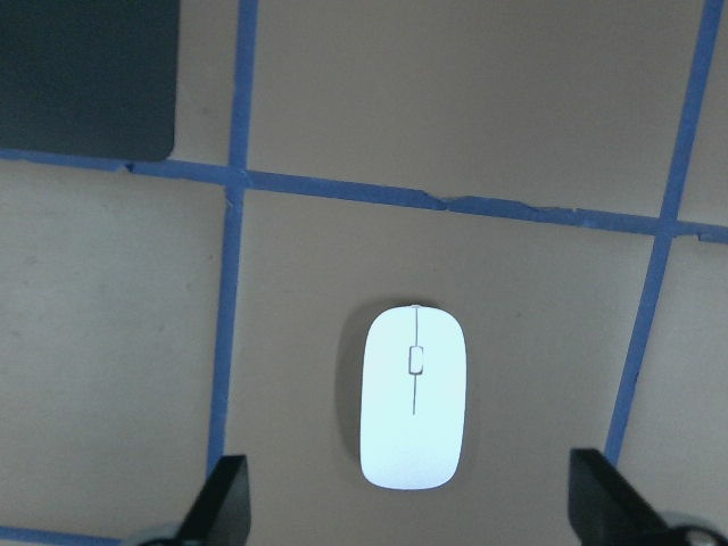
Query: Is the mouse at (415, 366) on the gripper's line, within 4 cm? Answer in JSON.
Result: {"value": true}
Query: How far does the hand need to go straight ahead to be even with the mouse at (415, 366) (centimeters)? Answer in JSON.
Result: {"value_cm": 13.0}
